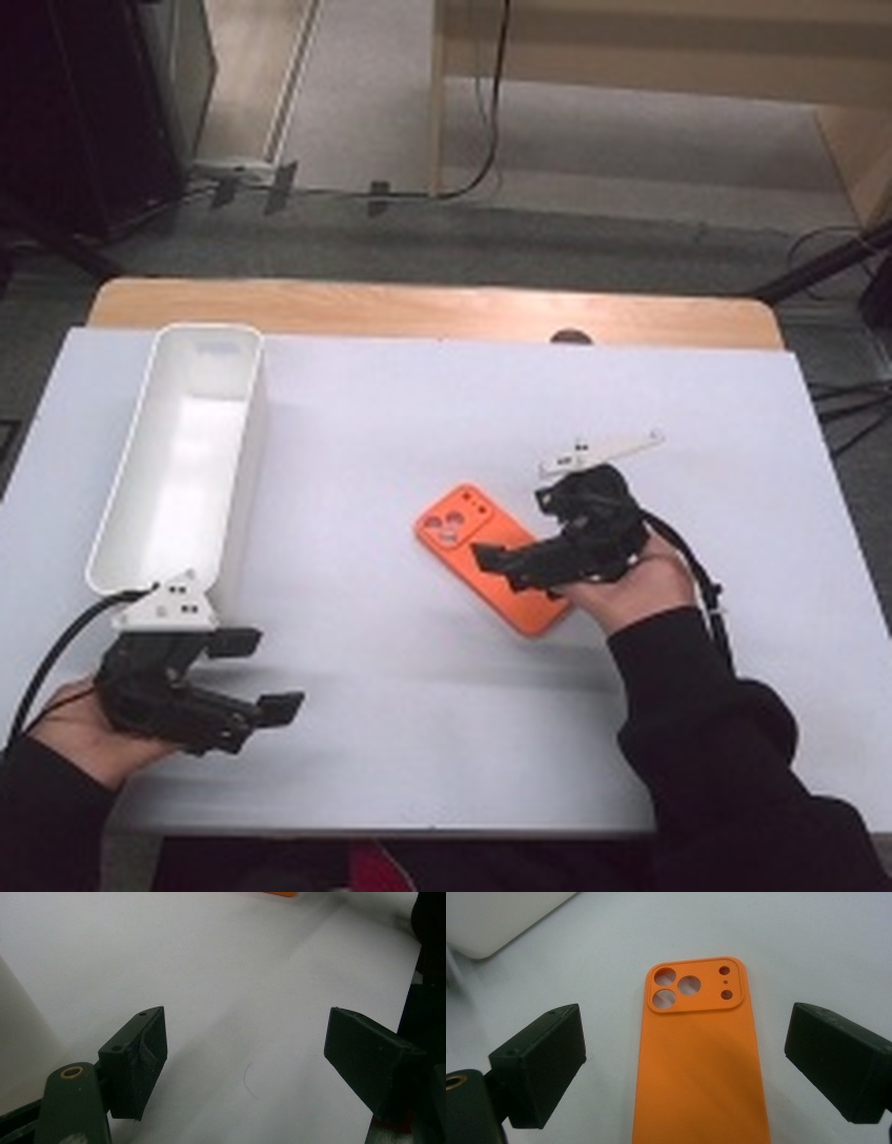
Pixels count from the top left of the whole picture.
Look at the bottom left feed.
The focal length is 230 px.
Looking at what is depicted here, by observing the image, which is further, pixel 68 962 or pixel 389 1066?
pixel 68 962

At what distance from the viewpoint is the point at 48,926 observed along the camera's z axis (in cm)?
15.0

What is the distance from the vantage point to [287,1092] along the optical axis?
0.470 ft

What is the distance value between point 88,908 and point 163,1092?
0.14 meters

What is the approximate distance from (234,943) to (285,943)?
51mm

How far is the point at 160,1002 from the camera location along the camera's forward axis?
0.482ft

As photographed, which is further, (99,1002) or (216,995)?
(216,995)

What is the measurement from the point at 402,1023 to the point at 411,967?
0.07 metres

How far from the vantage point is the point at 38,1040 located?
0.12 meters

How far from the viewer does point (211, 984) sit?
0.540ft

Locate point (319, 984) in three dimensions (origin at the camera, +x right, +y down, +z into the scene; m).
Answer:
(0.083, -0.029, 0.195)

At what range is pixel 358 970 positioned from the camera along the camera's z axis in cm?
21.9

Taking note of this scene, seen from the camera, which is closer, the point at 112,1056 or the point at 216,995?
the point at 112,1056

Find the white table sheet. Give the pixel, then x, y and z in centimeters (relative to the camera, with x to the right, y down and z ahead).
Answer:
[211,970], at (-0.9, -3.5, 17.0)

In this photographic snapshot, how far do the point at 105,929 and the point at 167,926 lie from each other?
0.04 metres

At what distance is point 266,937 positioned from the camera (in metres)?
0.20

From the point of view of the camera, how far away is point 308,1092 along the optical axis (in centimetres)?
14.7

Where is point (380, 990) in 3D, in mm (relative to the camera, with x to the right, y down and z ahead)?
(150, -26, 214)
